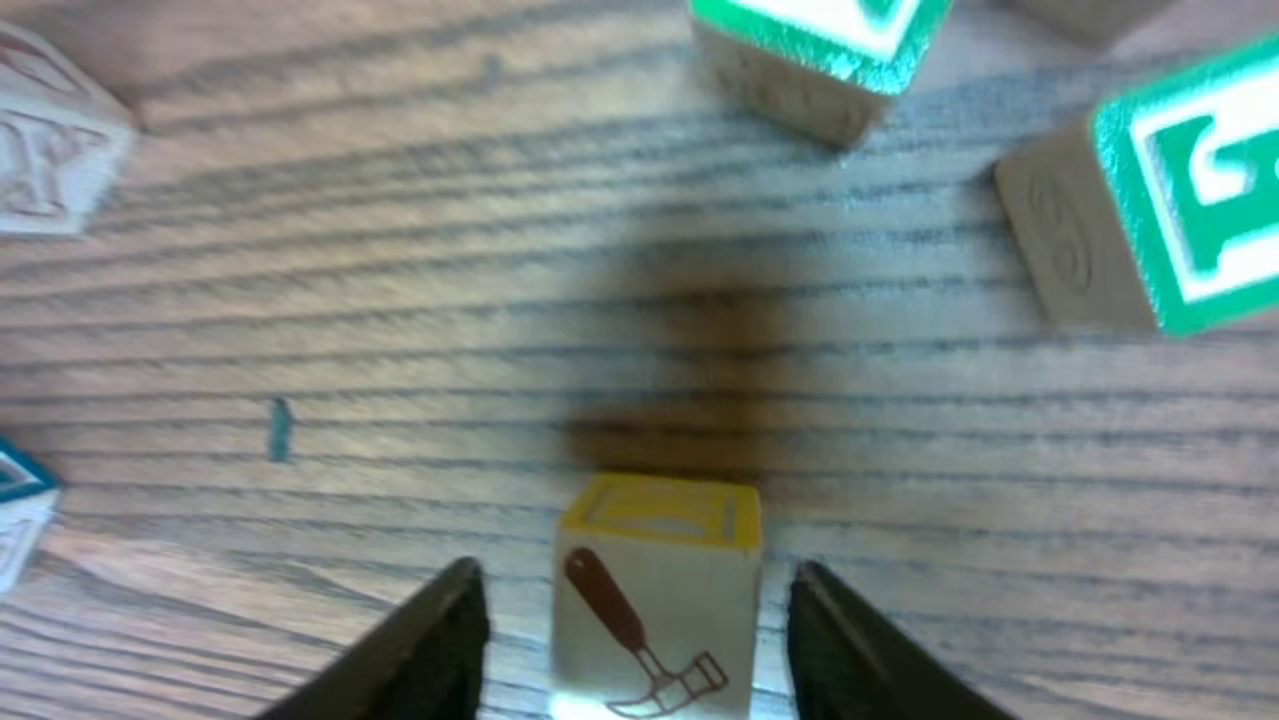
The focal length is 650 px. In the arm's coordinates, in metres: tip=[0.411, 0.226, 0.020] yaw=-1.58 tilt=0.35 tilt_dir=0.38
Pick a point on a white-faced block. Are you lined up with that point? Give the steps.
White-faced block: pixel (660, 543)
Where the gripper would land: (632, 595)
Gap right in the picture ~ 0.005 m
Gap up in the picture ~ 0.011 m
Picture right, in the arm's axes = (cos(yaw), sin(yaw)) = (cos(-1.58), sin(-1.58)) = (-0.009, -1.000)
Picture up, in the arm's axes = (-sin(yaw), cos(yaw)) = (1.000, -0.009)
Move = gap right * picture right + gap up * picture up = 0.005 * (-0.009, -1.000) + 0.011 * (1.000, -0.009) = (0.011, -0.005) m
Target = tip + move = (0.411, 0.226) + (0.011, -0.005) = (0.422, 0.221) m
Length of the move = sqrt(0.011**2 + (-0.005)**2) = 0.012 m
Lined up (within 0.02 m)? 0.012 < 0.02, so yes
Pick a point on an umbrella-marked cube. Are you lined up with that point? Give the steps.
Umbrella-marked cube: pixel (1140, 193)
Where the gripper would land: (632, 595)
Gap right in the picture ~ 0.060 m
Gap up in the picture ~ 0.057 m
Picture right, in the arm's axes = (cos(yaw), sin(yaw)) = (cos(-1.58), sin(-1.58)) = (-0.009, -1.000)
Picture up, in the arm's axes = (-sin(yaw), cos(yaw)) = (1.000, -0.009)
Move = gap right * picture right + gap up * picture up = 0.060 * (-0.009, -1.000) + 0.057 * (1.000, -0.009) = (0.056, -0.061) m
Target = tip + move = (0.411, 0.226) + (0.056, -0.061) = (0.467, 0.165) m
Length of the move = sqrt(0.056**2 + (-0.061)**2) = 0.083 m
Lined up (within 0.02 m)? 0.083 >= 0.02, so no
